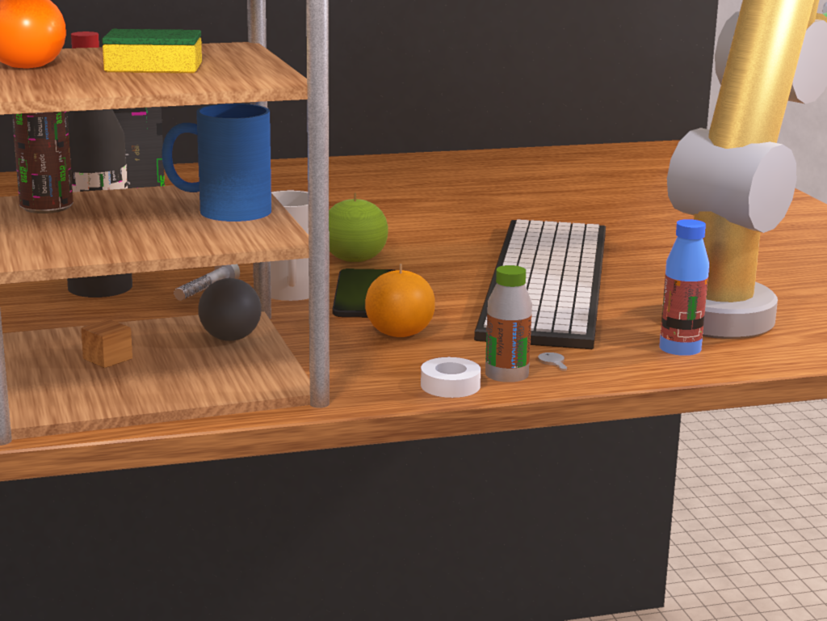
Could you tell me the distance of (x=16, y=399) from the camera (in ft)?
4.456

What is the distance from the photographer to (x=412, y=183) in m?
2.174

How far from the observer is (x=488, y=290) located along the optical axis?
1.672 m

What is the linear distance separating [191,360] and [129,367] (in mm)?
64

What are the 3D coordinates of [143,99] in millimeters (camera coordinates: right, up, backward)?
(-235, 183, -1233)

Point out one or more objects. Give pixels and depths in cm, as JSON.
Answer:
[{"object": "cube", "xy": [107, 343], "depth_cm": 142.7}, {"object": "sponge", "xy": [152, 51], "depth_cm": 132.0}]

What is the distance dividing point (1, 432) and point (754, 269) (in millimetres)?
827

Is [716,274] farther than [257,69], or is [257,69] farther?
[716,274]

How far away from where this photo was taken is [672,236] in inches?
76.14

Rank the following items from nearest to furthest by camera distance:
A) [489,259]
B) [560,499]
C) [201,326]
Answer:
[201,326], [489,259], [560,499]

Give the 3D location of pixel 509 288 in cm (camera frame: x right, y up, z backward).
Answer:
(9.6, 2.2, -142.0)

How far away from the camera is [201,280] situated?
1.662 meters

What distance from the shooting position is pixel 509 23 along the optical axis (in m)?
2.325

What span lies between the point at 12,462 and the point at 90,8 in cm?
105.6

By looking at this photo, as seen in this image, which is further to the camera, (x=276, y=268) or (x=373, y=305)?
(x=276, y=268)

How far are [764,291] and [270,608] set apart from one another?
129.6 cm

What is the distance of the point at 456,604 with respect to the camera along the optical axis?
268.4 cm

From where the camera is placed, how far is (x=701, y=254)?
1.492 meters
